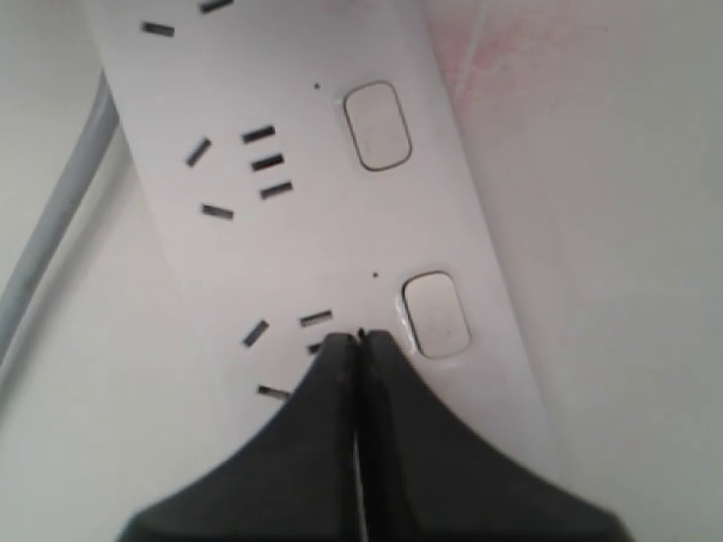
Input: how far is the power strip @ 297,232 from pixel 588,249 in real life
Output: 0.067m
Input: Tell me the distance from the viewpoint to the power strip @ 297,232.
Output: 0.118m
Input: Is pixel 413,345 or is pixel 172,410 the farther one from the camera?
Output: pixel 172,410
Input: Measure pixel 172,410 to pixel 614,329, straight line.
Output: 0.112m
